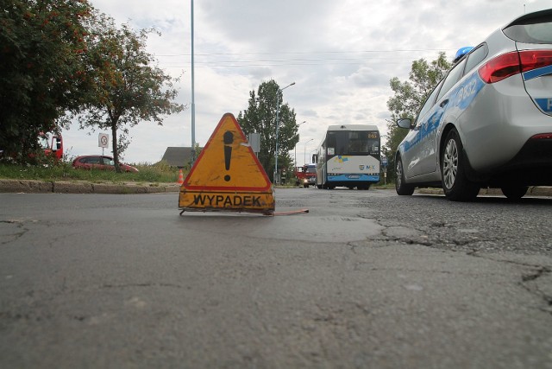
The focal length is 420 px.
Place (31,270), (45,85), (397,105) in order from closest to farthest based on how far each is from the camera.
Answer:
(31,270)
(45,85)
(397,105)

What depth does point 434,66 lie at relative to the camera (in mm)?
33594

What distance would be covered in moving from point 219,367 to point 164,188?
12.2m

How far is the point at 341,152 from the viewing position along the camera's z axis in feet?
64.9

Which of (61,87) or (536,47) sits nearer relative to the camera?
(536,47)

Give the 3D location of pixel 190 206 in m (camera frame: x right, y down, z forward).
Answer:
(-0.91, 0.24, 4.45)

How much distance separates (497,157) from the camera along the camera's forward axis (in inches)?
176

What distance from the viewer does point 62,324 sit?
134cm

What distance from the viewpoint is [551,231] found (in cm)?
307

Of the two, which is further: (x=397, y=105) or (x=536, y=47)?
(x=397, y=105)

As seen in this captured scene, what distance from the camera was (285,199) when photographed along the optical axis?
8359mm

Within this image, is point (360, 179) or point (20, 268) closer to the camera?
point (20, 268)

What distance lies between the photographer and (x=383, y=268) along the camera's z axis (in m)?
2.03

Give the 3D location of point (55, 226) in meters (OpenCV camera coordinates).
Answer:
(-1.86, 0.36, 3.53)

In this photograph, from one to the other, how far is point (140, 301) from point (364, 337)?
32.5 inches

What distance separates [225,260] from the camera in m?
2.20

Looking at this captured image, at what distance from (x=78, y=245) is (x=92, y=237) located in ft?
1.09

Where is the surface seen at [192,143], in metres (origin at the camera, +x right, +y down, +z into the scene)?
(-4.35, -2.17, 21.92)

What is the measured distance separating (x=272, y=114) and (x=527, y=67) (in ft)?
190

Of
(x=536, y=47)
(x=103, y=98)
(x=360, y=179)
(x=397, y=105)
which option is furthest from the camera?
(x=397, y=105)

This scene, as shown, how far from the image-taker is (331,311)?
1.46 metres

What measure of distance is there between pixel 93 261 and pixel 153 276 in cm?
51

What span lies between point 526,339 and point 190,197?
3.66 meters
